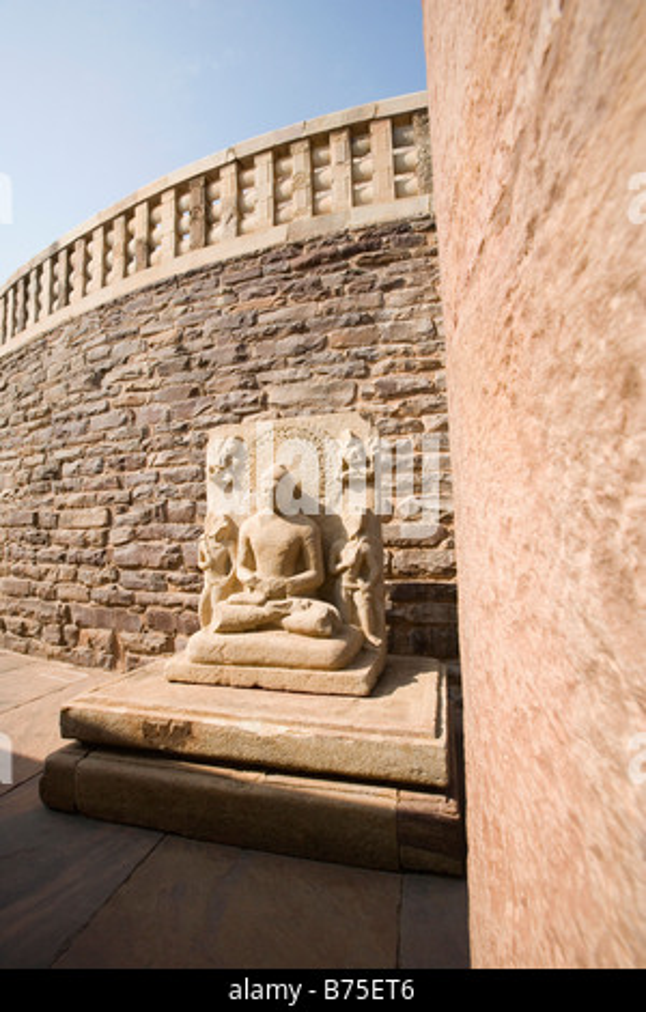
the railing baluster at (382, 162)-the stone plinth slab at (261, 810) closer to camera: The stone plinth slab.
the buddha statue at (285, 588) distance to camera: 3.0 metres.
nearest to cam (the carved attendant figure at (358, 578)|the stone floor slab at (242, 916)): The stone floor slab.
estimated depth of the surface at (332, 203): 4.4 metres.
